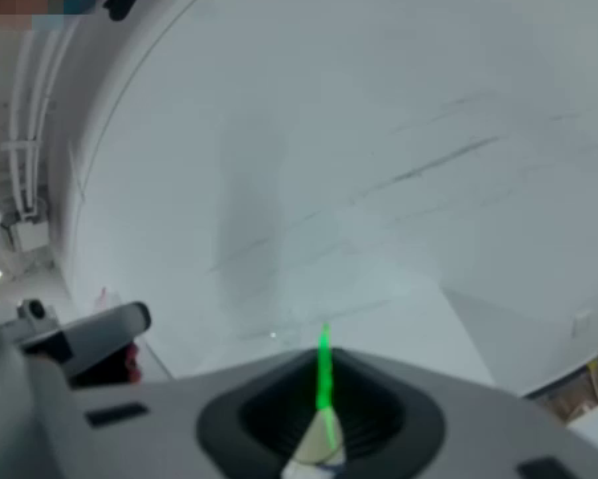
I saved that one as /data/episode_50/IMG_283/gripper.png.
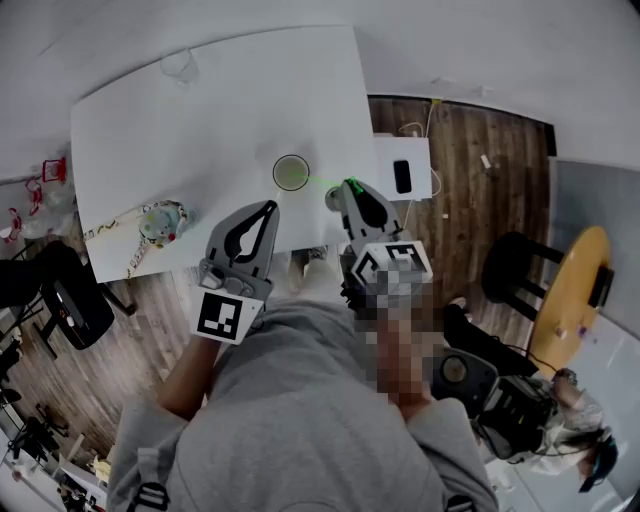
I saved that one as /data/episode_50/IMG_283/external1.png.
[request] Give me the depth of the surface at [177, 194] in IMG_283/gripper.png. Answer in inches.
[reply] 28.1 inches
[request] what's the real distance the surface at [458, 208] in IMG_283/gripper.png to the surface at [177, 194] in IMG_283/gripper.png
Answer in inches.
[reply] 35.6 inches
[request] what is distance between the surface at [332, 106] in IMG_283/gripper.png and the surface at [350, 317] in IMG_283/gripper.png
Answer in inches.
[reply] 22.7 inches
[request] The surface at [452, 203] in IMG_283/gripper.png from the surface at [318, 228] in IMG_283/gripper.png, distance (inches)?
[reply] 13.6 inches
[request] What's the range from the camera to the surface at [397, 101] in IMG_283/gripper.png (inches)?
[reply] 15.2 inches
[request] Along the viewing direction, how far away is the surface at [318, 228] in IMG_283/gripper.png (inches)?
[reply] 21.2 inches
